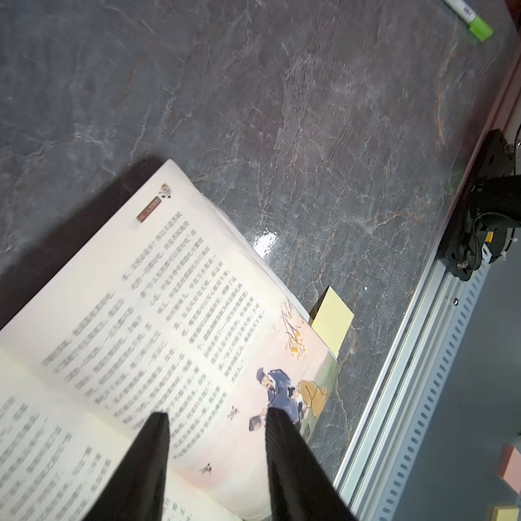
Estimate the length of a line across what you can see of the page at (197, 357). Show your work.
Actual size ≈ 16.2 cm
Edges: (123, 434), (273, 280)
Size in the image = √((273 - 123)² + (434 - 280)²) = 215 px
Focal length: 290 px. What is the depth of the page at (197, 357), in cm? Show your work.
Distance = focal length · actual size / size in the image = 290 · 16.2 / 215 = 21.9 cm
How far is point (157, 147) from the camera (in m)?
0.23
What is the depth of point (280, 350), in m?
0.27
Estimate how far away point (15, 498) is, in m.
0.18
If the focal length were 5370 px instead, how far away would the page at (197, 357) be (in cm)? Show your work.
Distance = focal length · actual size / size in the image = 5370 · 16.2 / 215 = 404.6 cm
